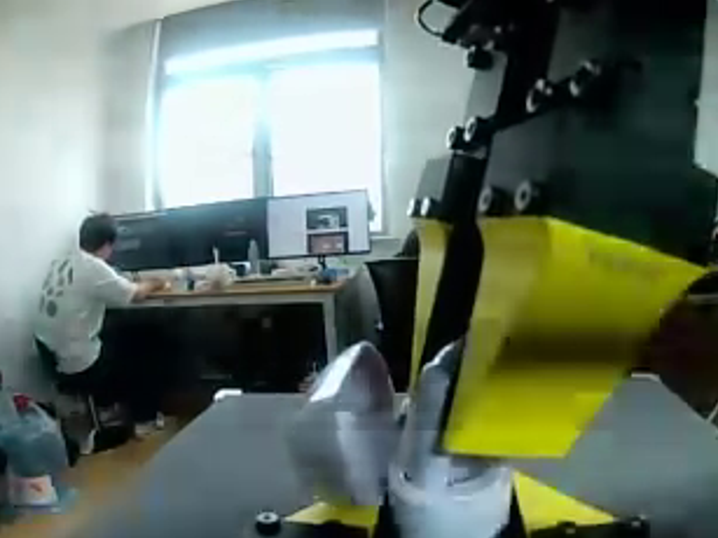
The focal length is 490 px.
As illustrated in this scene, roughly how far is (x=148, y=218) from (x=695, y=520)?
2.911m

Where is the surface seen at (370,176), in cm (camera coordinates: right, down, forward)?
(6.1, -54.7, 289.5)

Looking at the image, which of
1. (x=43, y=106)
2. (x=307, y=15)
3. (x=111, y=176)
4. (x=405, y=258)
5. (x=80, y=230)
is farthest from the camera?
(x=111, y=176)

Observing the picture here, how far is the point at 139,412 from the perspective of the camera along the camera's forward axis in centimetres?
241.0

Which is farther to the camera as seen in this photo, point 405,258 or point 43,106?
point 43,106

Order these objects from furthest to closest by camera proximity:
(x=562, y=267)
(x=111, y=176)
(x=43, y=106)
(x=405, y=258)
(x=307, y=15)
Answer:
(x=111, y=176)
(x=307, y=15)
(x=43, y=106)
(x=405, y=258)
(x=562, y=267)

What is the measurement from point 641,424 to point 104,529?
606mm

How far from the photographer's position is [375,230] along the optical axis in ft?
9.384

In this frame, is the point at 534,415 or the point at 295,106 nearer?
the point at 534,415

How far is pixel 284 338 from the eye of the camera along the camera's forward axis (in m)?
2.357

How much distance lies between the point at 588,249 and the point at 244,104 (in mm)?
3206

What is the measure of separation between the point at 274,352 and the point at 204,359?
776mm

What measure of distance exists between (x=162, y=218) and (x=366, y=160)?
125.1 centimetres

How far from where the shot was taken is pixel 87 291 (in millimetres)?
2103

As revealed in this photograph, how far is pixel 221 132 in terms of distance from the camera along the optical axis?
118.85 inches

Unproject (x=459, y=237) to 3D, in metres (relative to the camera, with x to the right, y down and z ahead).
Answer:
(0.018, -0.006, 0.088)

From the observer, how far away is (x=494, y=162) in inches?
2.54

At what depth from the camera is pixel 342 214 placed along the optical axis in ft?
8.542

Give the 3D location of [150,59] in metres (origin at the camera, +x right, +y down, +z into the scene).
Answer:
(-1.484, -1.424, 2.971)

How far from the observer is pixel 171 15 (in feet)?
9.514

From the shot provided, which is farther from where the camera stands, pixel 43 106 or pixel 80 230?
pixel 43 106

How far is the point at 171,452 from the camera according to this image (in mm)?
554

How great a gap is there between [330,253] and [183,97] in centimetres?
156.6
